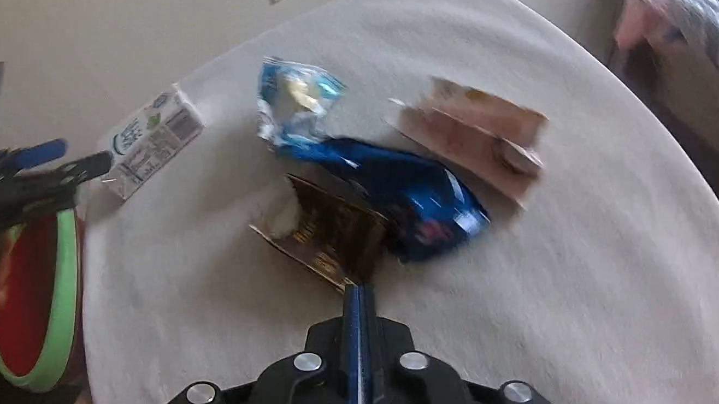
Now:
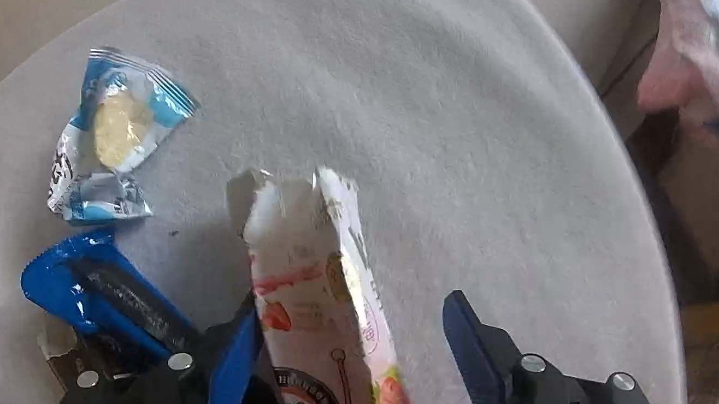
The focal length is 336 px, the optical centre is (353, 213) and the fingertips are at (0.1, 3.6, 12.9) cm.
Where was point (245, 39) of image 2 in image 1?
[359, 54]
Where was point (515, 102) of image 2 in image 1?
[530, 55]
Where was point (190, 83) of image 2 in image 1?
[337, 77]
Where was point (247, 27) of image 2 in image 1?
[356, 47]
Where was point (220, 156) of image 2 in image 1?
[368, 111]
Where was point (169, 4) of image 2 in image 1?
[287, 44]
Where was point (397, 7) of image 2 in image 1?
[442, 21]
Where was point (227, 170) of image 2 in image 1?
[375, 117]
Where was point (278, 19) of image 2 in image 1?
[375, 40]
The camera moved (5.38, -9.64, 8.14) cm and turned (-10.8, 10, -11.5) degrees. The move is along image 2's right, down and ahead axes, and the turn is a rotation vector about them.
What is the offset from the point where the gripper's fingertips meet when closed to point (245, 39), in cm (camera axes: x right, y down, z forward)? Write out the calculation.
In image 1: (359, 54)
Lens distortion: too large to triangulate
Depth by eye ≈ 16.6 cm
Right of the camera ≈ -6.2 cm
Down from the camera ≈ -10.0 cm
From the fingertips = (right, down, depth) - fingertips = (-6.2, -10.0, 16.6) - (0.1, 3.6, 12.9) = (-6.3, -13.6, 3.7) cm
Between the fingers? no
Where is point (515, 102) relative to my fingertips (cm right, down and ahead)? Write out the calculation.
In image 1: (530, 55)
Lens distortion: too large to triangulate
Depth by eye ≈ 15.6 cm
Right of the camera ≈ 8.6 cm
Down from the camera ≈ -5.9 cm
From the fingertips = (right, down, depth) - fingertips = (8.6, -5.9, 15.6) - (0.1, 3.6, 12.9) = (8.5, -9.5, 2.7) cm
Between the fingers? no
